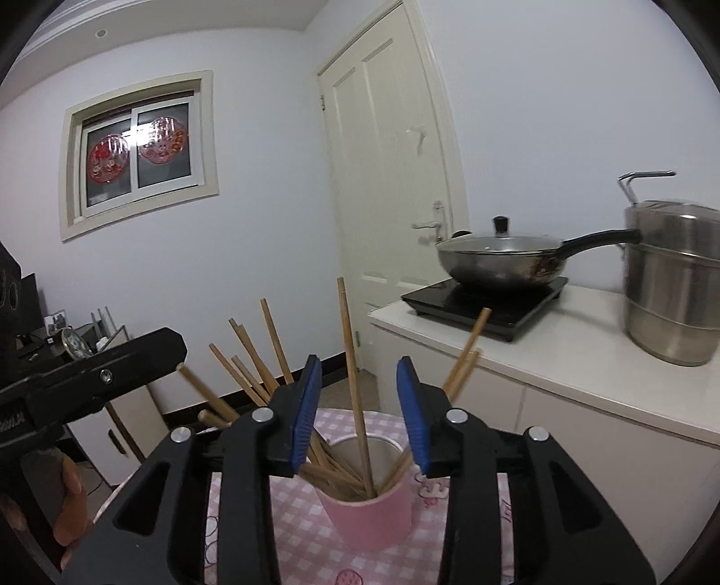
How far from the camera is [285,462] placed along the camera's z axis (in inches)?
2.47

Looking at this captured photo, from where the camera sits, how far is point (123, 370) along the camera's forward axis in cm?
7.1

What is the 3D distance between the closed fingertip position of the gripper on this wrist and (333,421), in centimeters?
31.4

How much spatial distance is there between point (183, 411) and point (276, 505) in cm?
151.3

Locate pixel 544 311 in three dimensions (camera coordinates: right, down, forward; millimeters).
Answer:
(395, 36, 496)

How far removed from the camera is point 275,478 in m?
0.289

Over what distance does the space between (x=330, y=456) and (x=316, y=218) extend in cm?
155.3

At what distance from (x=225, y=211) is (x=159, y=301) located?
2.016 feet

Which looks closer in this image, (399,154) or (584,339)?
(584,339)

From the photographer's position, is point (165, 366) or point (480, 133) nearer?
point (165, 366)

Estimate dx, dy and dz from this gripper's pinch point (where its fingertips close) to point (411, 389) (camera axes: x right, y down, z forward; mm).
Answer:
(18, -2, -33)

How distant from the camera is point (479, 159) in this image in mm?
770

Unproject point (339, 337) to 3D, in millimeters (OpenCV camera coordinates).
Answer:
(-126, 289, 1831)

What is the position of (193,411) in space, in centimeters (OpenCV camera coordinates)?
(-98.8, 70.4, 136.0)

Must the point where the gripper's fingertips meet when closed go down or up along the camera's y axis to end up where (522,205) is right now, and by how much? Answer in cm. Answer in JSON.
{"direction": "up", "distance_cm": 30.0}

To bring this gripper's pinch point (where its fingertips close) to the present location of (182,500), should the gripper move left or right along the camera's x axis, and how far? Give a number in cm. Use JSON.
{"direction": "left", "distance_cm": 4.4}

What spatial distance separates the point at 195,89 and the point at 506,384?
2007 millimetres

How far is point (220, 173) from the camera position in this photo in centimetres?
130.3

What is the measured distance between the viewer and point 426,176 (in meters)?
0.982

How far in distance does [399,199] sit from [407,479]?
44.28 inches

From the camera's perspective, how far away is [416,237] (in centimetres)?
112.8

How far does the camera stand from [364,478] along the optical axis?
0.183 meters

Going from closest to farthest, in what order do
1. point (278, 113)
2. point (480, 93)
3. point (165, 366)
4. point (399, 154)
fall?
point (165, 366)
point (480, 93)
point (399, 154)
point (278, 113)

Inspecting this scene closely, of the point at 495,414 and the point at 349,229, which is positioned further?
the point at 349,229

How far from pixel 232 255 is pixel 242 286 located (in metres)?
0.183

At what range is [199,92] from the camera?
116.5 cm

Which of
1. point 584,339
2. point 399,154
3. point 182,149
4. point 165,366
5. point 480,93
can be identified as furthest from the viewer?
point 182,149
